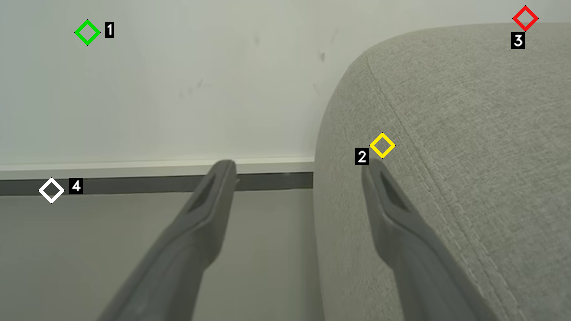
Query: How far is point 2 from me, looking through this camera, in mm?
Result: about 185 mm
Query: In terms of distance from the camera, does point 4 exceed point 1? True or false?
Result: true
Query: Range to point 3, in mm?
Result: about 394 mm
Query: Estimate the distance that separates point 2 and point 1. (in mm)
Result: about 426 mm
